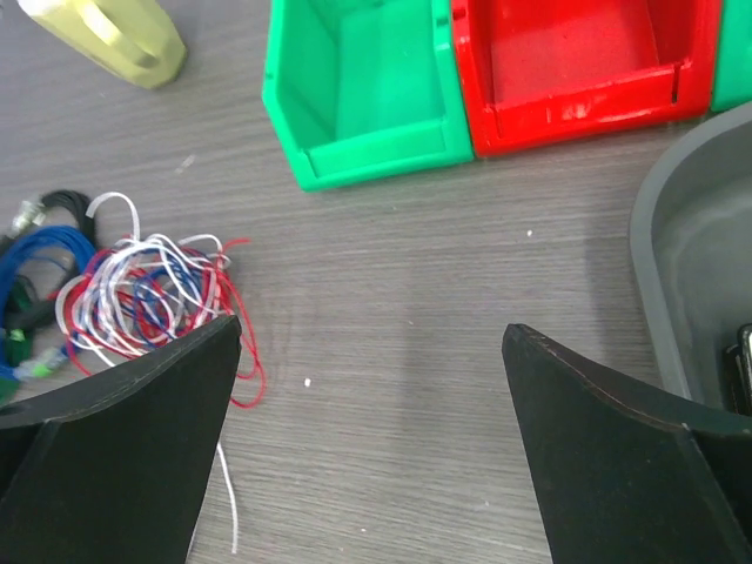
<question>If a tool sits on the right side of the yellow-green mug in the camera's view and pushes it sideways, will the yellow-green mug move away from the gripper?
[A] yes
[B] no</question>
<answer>A</answer>
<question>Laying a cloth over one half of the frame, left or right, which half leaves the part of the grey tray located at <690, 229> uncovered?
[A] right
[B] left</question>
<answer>B</answer>
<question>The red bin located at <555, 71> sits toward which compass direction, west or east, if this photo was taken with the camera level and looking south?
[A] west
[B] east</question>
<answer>A</answer>
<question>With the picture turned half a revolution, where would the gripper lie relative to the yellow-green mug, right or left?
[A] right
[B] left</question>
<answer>B</answer>
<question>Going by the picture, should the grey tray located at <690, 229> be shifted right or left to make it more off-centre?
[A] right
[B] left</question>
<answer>A</answer>
